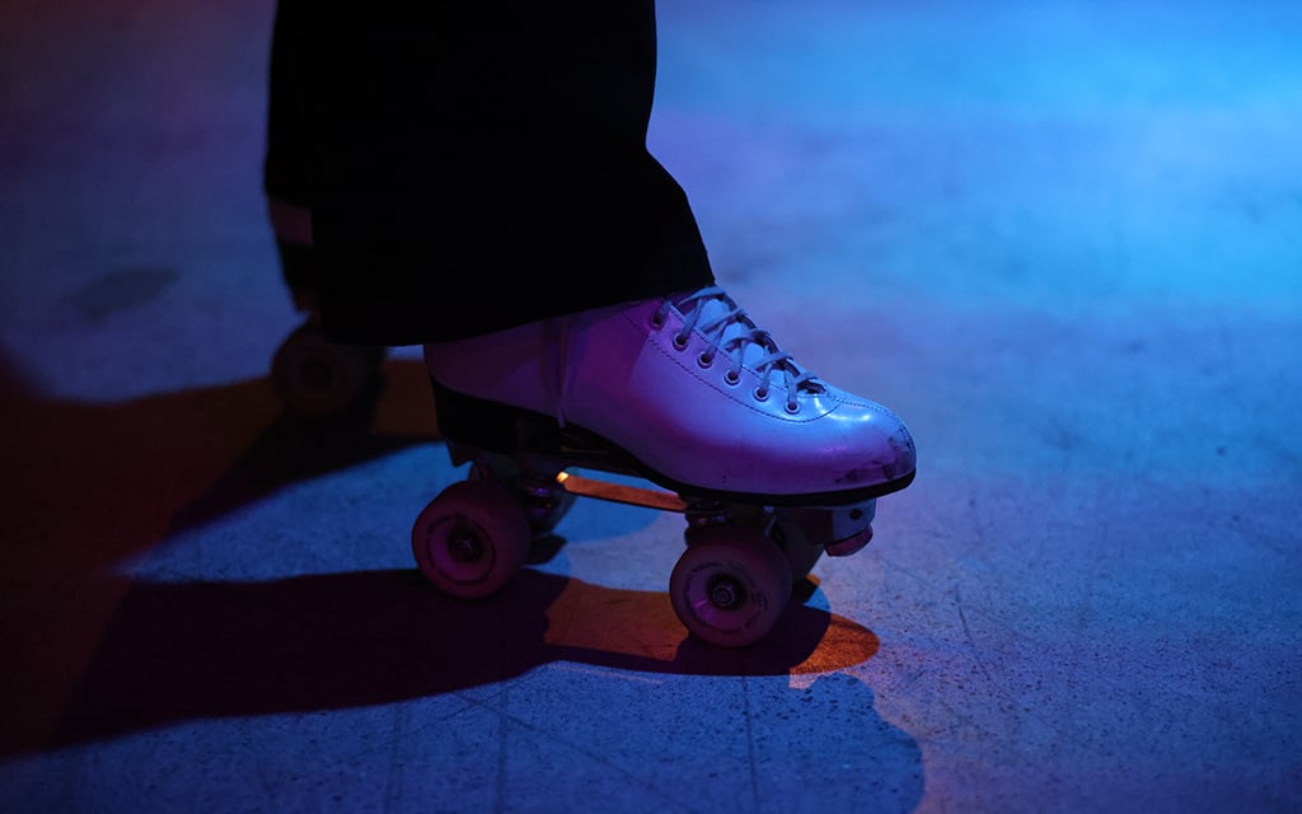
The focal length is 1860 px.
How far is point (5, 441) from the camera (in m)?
1.226
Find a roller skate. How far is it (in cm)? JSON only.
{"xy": [673, 452], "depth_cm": 97.4}
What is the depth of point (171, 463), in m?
1.201
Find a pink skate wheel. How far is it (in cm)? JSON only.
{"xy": [730, 585], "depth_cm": 97.0}
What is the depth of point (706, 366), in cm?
97.1
